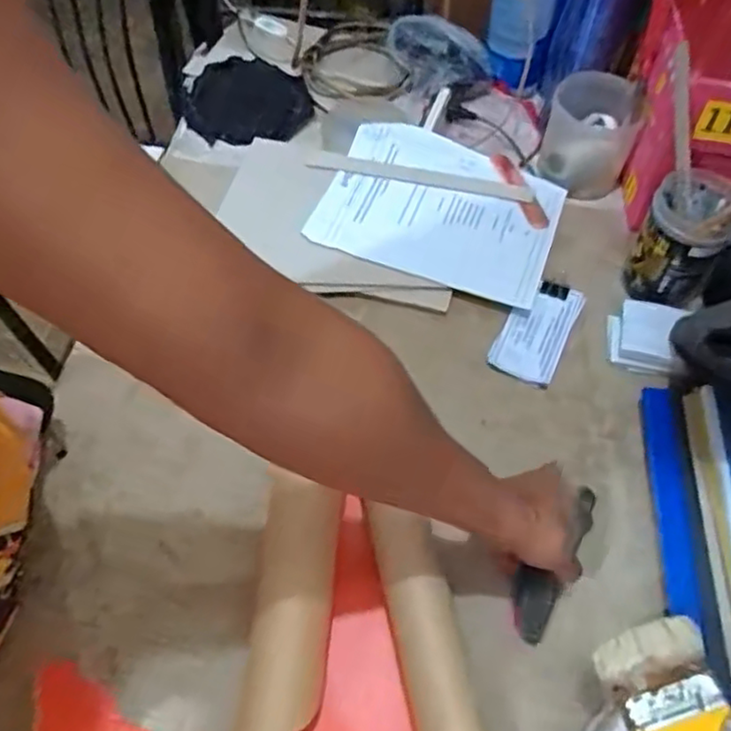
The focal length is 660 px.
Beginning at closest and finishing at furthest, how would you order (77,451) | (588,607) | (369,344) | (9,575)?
(369,344), (9,575), (588,607), (77,451)

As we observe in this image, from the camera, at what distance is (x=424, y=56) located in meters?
0.88

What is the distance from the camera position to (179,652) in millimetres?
568

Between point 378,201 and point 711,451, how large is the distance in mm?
468

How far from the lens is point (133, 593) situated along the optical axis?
1.946 ft

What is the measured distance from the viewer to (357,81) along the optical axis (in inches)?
36.23

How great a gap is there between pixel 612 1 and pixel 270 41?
516 mm

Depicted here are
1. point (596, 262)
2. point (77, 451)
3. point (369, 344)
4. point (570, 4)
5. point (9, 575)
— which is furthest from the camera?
point (570, 4)

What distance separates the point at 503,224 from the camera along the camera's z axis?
76.8cm

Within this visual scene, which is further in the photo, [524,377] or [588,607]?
[524,377]

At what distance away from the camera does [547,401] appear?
2.220 ft

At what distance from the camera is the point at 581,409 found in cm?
67.3

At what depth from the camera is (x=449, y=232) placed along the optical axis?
77.6 cm

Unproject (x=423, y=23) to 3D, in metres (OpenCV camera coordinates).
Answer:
(0.083, -0.474, 0.885)

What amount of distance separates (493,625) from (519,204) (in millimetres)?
477

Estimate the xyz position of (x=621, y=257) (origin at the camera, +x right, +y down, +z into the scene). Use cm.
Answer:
(30.9, -13.0, 75.7)

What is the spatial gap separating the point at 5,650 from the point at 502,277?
580 mm

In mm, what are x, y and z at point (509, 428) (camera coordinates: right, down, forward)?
(148, 63, 659)

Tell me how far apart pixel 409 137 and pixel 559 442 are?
436 mm

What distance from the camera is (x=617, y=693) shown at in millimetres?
463

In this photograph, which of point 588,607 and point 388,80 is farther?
point 388,80

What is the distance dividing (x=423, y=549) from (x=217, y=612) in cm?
18.4

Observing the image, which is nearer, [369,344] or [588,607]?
[369,344]
